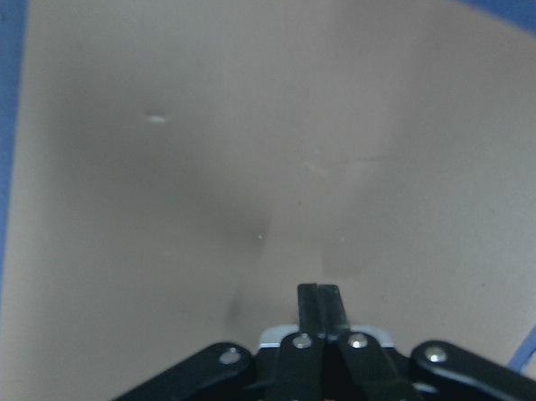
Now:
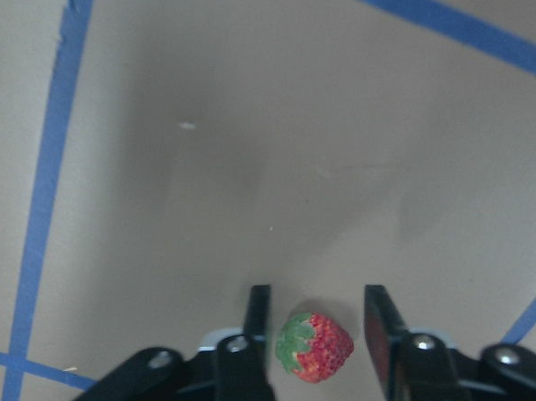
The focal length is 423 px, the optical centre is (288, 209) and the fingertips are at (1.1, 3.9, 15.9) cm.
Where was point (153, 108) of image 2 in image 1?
[115, 99]
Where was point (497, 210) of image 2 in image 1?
[512, 205]
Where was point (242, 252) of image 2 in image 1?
[229, 266]
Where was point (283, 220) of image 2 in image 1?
[274, 226]
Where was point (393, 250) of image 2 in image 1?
[399, 254]
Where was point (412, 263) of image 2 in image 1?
[421, 268]
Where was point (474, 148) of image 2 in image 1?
[485, 134]
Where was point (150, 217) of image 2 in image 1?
[120, 231]
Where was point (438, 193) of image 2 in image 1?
[446, 188]
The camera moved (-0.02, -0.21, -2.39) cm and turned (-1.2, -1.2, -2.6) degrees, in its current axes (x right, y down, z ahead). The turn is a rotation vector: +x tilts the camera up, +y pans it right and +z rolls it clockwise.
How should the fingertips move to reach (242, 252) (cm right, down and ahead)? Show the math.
In image 1: (229, 266)
Lens distortion: small
Corrected for the turn = (229, 266) rotated by (1.2, 1.2, 2.6) degrees = (236, 254)
Parallax in x = 236 - 242 = -6 px, too small to triangulate
Depth by eye ≈ 19.7 cm
Right of the camera = (x - centre x) · depth / focal length = (242 - 288) · 19.7 / 423 = -2.1 cm
Down from the camera = (y - centre y) · depth / focal length = (252 - 209) · 19.7 / 423 = 2.0 cm
Offset = (right, down, depth) - fingertips = (-2.1, 2.0, 19.7) - (1.1, 3.9, 15.9) = (-3.2, -1.9, 3.8) cm
Would closing now pinch that exact spot? no
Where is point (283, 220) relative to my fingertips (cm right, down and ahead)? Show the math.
In image 1: (274, 226)
Lens distortion: small
Corrected for the turn = (274, 226) rotated by (1.2, 1.2, 2.6) degrees = (282, 217)
Parallax in y = 217 - 220 = -3 px, too small to triangulate
Depth by eye ≈ 18.9 cm
Right of the camera = (x - centre x) · depth / focal length = (283 - 288) · 18.9 / 423 = -0.2 cm
Down from the camera = (y - centre y) · depth / focal length = (220 - 209) · 18.9 / 423 = 0.5 cm
Offset = (right, down, depth) - fingertips = (-0.2, 0.5, 18.9) - (1.1, 3.9, 15.9) = (-1.3, -3.4, 3.0) cm
Would closing now pinch that exact spot? no
